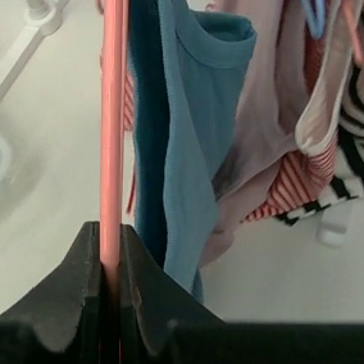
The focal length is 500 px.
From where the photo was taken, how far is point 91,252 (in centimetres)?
11.3

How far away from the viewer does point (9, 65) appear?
74.4 cm

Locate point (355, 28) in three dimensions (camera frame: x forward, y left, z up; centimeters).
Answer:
(33.9, -11.2, 10.0)

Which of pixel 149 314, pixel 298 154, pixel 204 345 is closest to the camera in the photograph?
pixel 204 345

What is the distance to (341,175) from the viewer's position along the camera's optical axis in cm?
60.5

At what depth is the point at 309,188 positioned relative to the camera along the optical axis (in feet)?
1.876

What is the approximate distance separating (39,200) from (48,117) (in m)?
0.134

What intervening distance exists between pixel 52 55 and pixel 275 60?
454mm

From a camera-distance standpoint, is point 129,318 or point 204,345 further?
point 129,318

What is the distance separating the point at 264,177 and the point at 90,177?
0.758 feet

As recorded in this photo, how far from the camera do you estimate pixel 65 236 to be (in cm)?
63.0

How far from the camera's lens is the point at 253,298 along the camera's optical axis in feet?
1.902

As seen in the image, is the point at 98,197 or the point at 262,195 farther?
the point at 98,197

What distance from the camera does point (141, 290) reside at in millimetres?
91

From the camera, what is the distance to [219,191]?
23.01 inches

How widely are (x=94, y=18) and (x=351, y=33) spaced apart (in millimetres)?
548

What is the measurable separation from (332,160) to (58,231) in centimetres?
34.6

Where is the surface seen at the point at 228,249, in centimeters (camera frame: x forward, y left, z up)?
(60.6, -5.3, -7.9)

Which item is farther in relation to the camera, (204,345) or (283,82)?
(283,82)

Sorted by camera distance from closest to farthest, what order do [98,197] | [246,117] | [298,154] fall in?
[246,117] < [298,154] < [98,197]

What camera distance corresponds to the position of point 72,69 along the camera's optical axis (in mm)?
751

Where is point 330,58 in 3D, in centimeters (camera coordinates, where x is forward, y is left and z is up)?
(38.9, -11.0, 9.3)

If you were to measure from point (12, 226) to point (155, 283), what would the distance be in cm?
59.1
